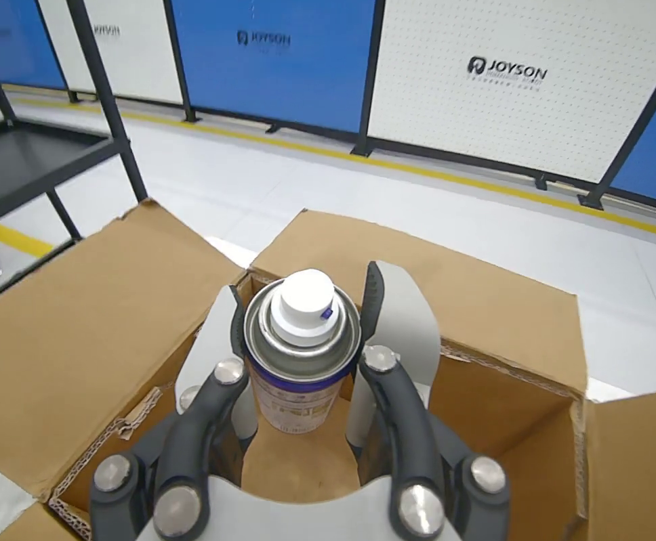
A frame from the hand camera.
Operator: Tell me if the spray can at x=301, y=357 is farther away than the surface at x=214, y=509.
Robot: yes
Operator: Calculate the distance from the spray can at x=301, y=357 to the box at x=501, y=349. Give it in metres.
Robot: 0.24 m
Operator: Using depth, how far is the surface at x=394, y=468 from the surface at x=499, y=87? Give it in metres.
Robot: 2.28 m
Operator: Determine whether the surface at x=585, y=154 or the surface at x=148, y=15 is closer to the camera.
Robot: the surface at x=585, y=154
